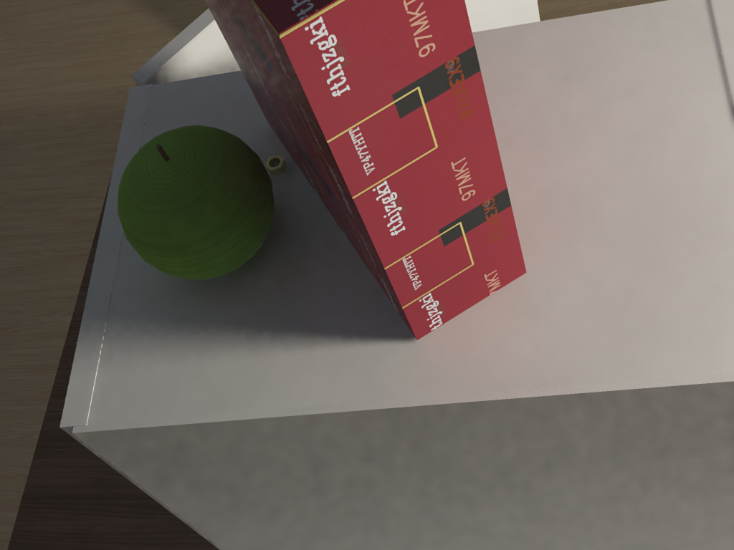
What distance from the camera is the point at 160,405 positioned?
48.3cm

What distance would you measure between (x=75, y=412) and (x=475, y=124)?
10.03 inches

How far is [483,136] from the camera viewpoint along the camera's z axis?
381mm

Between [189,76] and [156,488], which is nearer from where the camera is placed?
[156,488]

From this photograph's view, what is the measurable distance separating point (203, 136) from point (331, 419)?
0.489 feet

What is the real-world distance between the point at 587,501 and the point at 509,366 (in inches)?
5.81

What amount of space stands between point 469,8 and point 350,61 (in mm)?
509

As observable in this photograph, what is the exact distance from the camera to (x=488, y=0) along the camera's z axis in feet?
2.664

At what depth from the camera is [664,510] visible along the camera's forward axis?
561 millimetres

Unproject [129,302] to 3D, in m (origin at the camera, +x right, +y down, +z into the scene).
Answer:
(-0.126, 0.015, 0.521)

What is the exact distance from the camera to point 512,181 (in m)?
0.499

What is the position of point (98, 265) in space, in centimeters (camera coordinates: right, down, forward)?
(-14.7, -0.5, 53.9)

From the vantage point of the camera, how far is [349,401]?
458 millimetres

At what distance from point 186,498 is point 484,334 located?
217mm

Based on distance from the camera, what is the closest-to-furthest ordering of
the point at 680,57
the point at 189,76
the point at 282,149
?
the point at 680,57, the point at 282,149, the point at 189,76

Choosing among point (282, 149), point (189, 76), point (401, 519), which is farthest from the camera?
point (189, 76)

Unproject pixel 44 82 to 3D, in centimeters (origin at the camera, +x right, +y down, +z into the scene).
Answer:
(-90.9, -54.3, 278.2)

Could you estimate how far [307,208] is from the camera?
0.524 m

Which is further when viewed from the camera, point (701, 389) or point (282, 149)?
point (282, 149)

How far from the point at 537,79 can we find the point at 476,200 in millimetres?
150

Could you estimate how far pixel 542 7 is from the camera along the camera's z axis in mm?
2449

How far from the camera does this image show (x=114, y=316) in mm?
519

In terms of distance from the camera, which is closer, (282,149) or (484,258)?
(484,258)
